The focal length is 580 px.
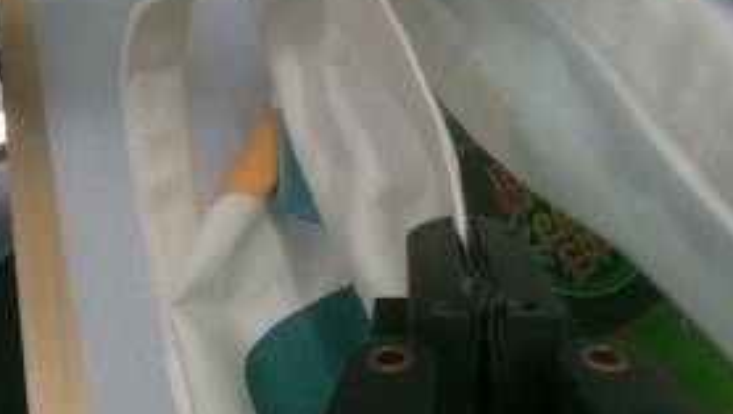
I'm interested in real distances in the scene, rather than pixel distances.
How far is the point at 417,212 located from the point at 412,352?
0.089 metres

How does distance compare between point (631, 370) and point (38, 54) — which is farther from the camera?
point (38, 54)

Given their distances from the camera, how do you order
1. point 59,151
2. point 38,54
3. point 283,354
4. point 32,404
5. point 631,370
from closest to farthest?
1. point 631,370
2. point 283,354
3. point 32,404
4. point 59,151
5. point 38,54

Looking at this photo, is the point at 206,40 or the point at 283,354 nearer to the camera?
the point at 283,354

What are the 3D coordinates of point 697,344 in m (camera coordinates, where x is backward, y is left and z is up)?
(-0.180, -0.110, -0.046)

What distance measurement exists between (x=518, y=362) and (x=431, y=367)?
0.015 m

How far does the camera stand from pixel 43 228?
0.285 metres

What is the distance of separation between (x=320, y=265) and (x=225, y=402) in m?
0.061

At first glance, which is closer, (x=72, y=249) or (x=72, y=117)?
(x=72, y=249)

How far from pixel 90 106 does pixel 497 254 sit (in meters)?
0.283

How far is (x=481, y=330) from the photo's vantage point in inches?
3.14

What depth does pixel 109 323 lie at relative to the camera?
0.247m

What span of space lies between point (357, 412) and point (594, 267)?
0.165 m

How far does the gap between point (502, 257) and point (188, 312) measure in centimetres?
16.0

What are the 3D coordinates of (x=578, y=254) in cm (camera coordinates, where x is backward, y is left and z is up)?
(-20.7, -7.9, -1.8)

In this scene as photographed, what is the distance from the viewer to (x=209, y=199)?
27.0cm

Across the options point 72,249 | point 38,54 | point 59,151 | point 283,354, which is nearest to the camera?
point 283,354

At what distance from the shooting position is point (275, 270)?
22.8 cm

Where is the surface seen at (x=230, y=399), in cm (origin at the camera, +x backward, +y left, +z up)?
(-20.9, 4.9, -7.0)

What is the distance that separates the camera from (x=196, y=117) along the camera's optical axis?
29.8 cm

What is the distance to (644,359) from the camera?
0.224 feet

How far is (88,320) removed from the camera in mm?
249

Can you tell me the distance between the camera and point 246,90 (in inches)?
11.93
